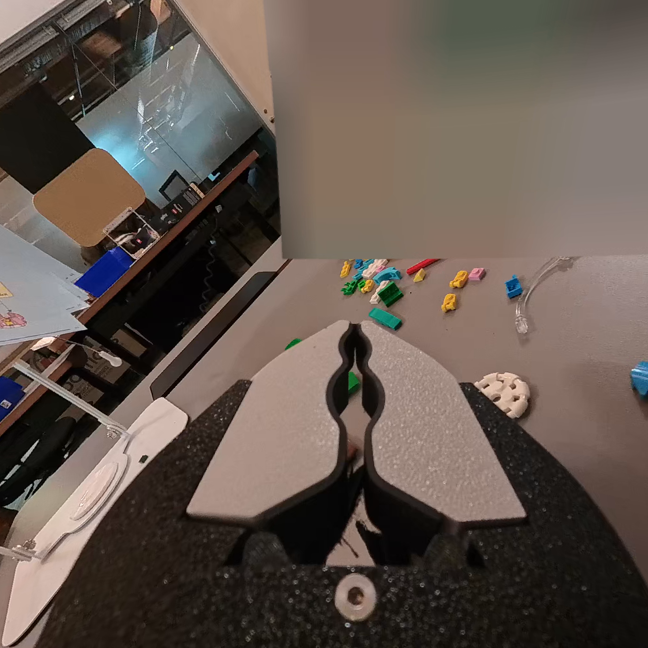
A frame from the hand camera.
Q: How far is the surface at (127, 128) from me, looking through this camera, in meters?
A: 3.581m
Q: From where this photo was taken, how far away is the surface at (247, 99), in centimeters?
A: 386.1cm
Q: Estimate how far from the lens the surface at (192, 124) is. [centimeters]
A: 381.8cm
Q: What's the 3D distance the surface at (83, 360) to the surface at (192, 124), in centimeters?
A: 297.1cm
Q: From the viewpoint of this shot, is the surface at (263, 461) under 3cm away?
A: no
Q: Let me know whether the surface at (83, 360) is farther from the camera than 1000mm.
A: yes
